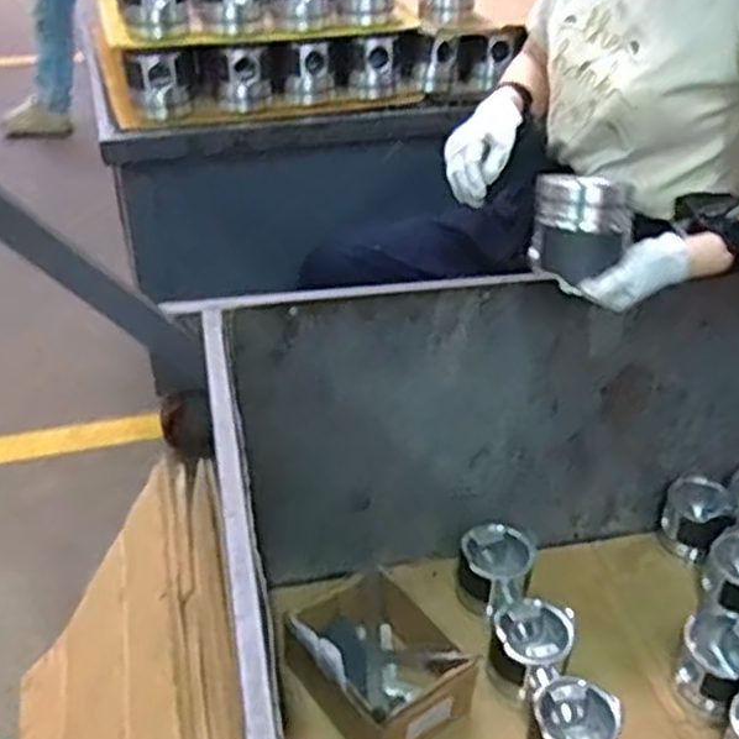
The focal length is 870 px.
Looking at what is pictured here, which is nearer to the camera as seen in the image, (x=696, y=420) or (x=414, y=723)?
(x=414, y=723)

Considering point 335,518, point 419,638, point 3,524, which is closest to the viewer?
point 419,638

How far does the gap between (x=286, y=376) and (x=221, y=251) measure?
1.758 feet

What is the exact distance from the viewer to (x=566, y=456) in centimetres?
121.1

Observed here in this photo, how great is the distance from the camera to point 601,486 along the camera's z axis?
4.107 ft

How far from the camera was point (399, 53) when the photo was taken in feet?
4.784

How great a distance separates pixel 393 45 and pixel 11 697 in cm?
119.2

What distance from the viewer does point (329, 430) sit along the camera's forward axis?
1.109 metres

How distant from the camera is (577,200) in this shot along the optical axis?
2.892ft

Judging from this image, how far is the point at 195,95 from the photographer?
140.2cm

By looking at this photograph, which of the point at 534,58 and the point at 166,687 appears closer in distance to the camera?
the point at 166,687

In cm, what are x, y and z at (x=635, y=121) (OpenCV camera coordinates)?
(32.8, -30.4, 107.3)

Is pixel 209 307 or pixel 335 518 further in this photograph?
pixel 335 518

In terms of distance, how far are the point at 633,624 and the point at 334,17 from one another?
1.024 m

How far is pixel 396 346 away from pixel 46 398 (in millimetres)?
1191

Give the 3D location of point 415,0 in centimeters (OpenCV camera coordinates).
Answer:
(7.9, -62.8, 150.0)

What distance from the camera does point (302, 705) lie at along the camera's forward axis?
1058 millimetres

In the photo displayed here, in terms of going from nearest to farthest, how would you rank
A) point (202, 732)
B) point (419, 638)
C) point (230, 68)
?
point (202, 732), point (419, 638), point (230, 68)

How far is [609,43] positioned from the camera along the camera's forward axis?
109.0cm

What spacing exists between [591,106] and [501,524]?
0.567 metres

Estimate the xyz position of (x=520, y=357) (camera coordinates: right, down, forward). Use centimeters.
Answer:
(19.2, -1.5, 110.2)

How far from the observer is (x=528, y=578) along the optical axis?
1.148 m

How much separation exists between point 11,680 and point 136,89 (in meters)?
0.939
